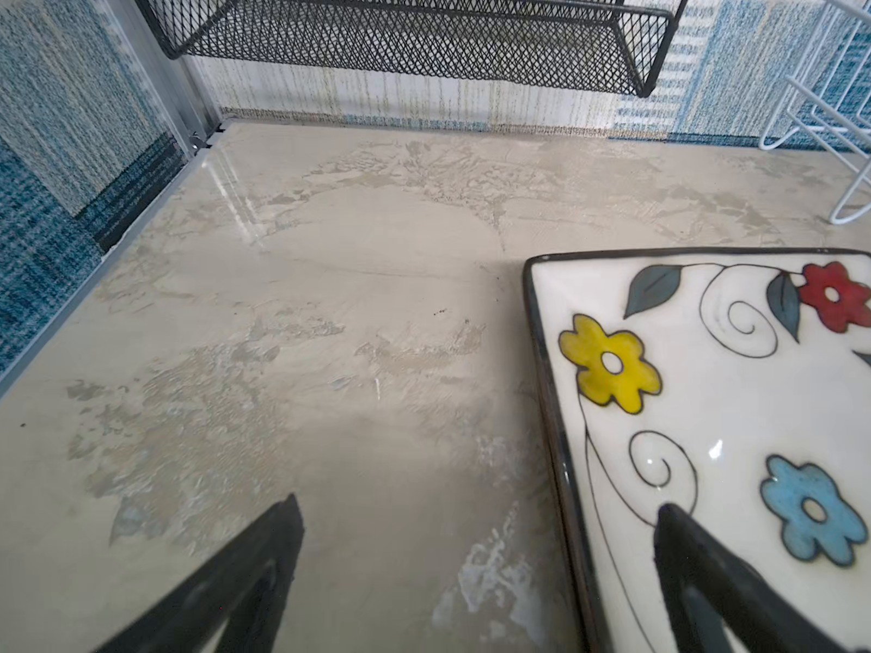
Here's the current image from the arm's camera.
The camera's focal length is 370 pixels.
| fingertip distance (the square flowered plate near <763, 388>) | 5.9 inches. |
